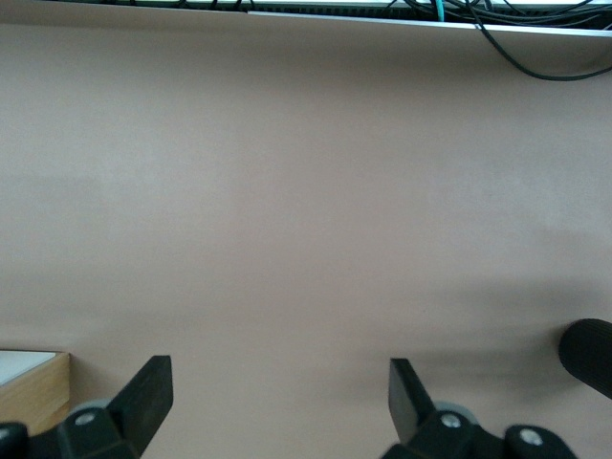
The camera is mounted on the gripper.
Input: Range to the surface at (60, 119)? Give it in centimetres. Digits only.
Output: 55.3
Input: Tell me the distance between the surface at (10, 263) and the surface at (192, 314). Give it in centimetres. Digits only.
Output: 29.2
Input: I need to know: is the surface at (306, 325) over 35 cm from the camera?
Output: Yes.
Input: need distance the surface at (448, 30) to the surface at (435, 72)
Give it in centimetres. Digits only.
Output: 6.3
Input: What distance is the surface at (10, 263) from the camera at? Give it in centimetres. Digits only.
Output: 56.3
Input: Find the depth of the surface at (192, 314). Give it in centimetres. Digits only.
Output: 56.3
